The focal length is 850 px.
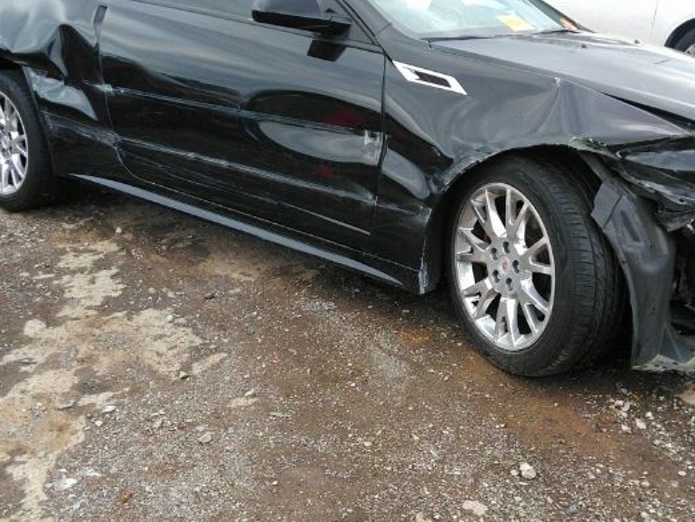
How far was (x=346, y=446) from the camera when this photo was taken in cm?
273

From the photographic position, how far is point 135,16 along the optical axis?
389 cm

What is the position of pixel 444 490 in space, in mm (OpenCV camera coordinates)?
(288, 675, 2517)

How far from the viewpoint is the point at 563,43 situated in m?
3.49

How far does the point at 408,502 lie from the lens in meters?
2.47

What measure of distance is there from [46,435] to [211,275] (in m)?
1.30

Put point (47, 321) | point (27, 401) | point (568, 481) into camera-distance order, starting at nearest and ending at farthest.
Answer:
point (568, 481) < point (27, 401) < point (47, 321)

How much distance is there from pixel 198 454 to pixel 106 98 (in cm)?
201

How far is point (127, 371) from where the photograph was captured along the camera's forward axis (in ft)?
10.5

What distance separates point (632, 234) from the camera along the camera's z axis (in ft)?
8.63

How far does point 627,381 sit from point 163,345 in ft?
5.80

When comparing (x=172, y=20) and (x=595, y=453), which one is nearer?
(x=595, y=453)

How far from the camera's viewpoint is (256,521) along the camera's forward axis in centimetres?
242

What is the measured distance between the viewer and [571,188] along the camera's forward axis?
2.77 metres

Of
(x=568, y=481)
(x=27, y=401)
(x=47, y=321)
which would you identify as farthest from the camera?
(x=47, y=321)

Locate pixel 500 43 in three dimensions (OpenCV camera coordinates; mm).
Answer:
(615, -871, 3333)

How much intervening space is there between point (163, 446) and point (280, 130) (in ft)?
4.39

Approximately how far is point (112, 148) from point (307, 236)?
3.94 ft

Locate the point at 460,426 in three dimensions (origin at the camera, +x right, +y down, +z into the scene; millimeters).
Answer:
(376, 546, 2814)

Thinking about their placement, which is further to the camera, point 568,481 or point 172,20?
point 172,20

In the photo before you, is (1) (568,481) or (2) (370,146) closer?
(1) (568,481)

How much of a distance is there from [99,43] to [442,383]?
231cm

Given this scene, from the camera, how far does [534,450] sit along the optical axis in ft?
8.80
